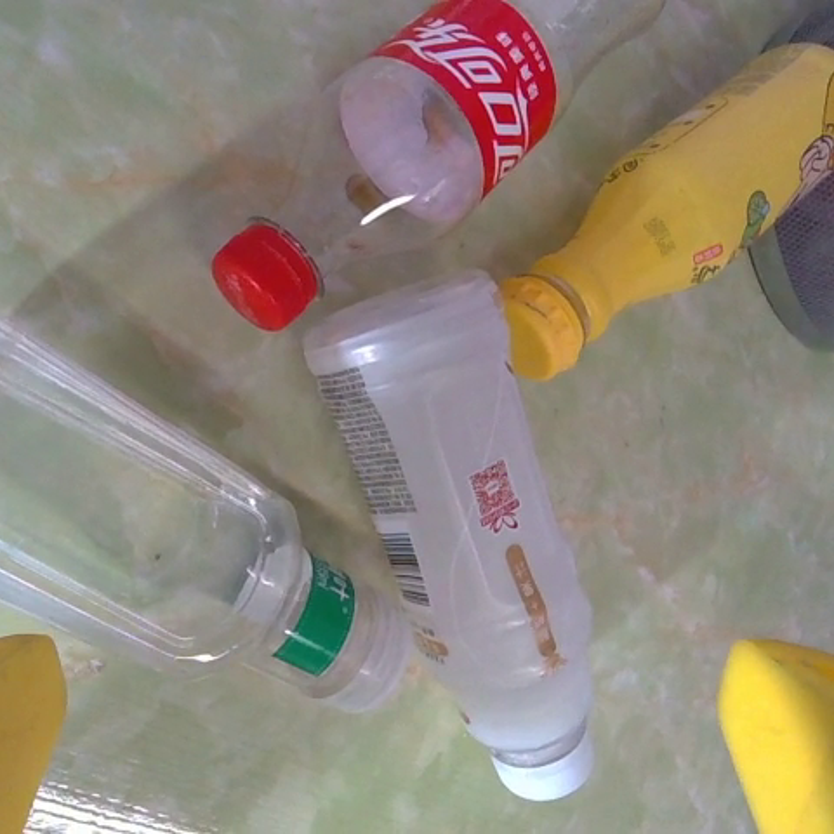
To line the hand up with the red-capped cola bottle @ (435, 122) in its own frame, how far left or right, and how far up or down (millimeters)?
Go 12 millimeters right and 49 millimeters up.

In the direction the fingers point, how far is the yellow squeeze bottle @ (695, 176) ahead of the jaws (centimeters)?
That'd be 22.2 centimeters.

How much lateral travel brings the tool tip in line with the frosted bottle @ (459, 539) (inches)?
Probably 0.9 inches right.

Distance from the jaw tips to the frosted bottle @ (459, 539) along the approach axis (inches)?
4.1 inches forward.

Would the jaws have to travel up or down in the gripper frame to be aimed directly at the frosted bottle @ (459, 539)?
It's down in the gripper's frame.

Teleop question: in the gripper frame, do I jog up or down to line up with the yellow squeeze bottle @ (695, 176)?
The gripper should go up.

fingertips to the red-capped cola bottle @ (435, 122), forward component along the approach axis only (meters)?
0.160 meters or so.

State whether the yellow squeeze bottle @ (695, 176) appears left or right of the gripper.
I'm going with right.

